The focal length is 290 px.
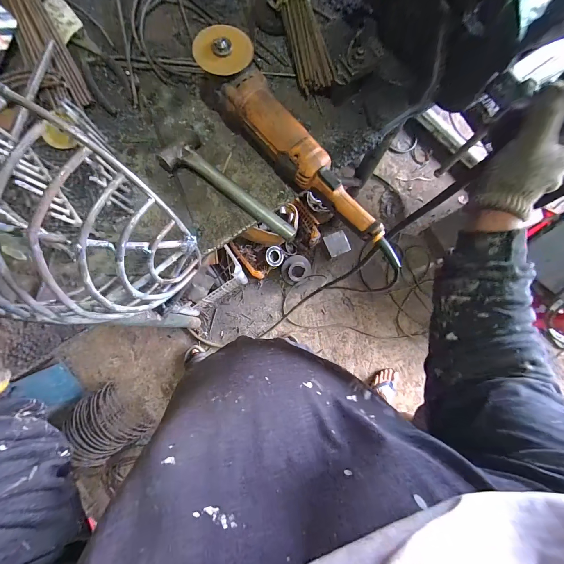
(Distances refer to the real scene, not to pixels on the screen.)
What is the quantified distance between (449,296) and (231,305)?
3.479 ft

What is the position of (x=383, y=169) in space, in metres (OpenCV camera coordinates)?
(0.501, -0.557, 1.414)

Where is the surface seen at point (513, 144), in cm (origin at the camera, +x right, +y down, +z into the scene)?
(22.6, -13.4, 27.9)

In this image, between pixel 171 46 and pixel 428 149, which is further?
pixel 428 149

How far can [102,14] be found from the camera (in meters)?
0.498

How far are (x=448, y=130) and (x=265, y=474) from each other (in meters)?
1.697

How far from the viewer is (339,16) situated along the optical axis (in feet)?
1.709

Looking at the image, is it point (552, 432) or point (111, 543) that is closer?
point (111, 543)

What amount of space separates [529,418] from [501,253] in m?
0.159

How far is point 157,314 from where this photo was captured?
0.803 metres

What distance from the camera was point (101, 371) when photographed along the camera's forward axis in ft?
4.097

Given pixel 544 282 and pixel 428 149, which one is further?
pixel 428 149

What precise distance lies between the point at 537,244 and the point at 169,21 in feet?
4.274

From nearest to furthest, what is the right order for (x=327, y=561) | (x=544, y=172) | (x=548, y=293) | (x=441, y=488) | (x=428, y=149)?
(x=327, y=561), (x=441, y=488), (x=544, y=172), (x=548, y=293), (x=428, y=149)

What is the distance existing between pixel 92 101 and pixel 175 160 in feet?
0.608

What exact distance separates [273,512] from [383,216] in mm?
1368

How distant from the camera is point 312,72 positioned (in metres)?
0.466

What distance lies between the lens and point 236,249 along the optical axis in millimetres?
1222

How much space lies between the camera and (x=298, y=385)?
297 millimetres

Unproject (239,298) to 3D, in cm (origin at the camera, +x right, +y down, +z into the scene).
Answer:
(-19.7, 7.6, 131.3)

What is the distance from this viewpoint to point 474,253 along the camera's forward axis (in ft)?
1.024

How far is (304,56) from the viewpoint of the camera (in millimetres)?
464

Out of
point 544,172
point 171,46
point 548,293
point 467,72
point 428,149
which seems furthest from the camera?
point 428,149
